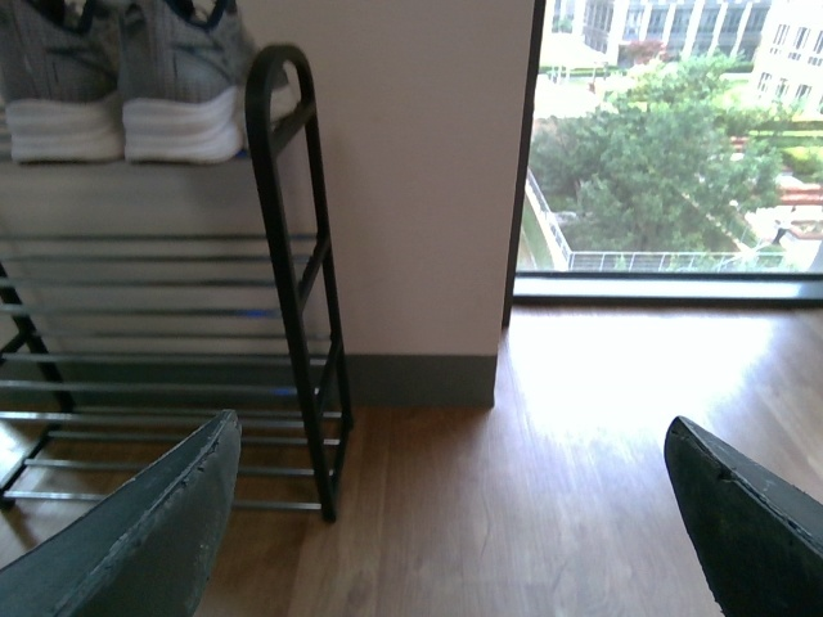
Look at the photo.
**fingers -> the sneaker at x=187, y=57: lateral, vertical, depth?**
left 0.173 m, then up 0.047 m, then forward 0.339 m

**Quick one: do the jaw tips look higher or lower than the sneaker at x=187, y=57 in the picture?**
lower

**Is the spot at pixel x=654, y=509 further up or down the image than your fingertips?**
down

